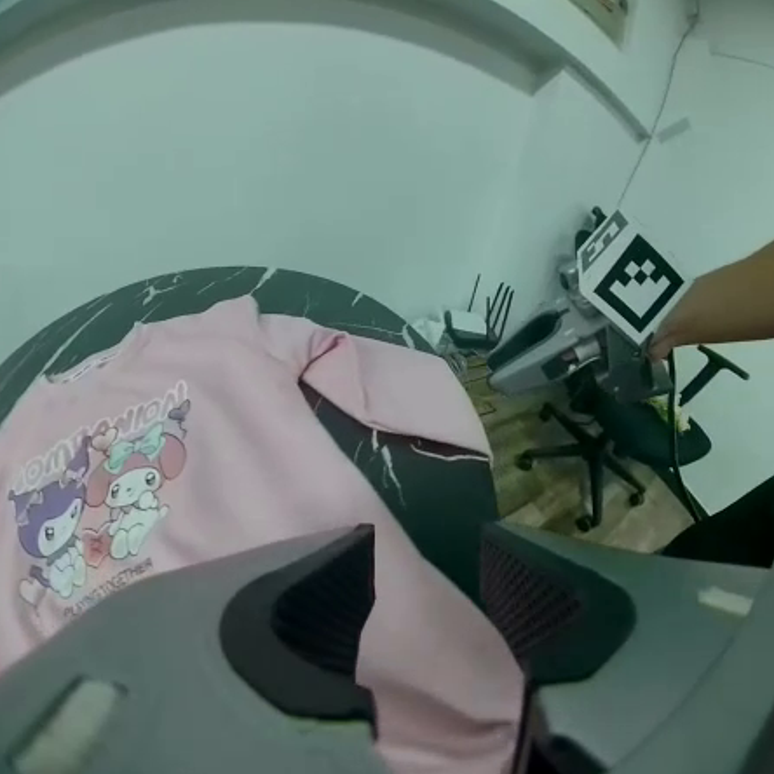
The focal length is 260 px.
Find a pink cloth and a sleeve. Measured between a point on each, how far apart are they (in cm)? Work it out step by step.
Pink cloth: pixel (178, 448), depth ≈ 15.3 cm
Sleeve: pixel (400, 391), depth ≈ 23.7 cm
Difference in the image plane ≈ 16.7 cm
Depth difference = 23.7 - 15.3 = 8.4 cm
Straight-line distance = √(difference in the image plane² + depth difference²) = √(16.7² + 8.4²) = 18.7 cm
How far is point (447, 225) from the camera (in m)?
0.849
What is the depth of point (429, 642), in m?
0.103
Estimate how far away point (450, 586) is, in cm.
12.8
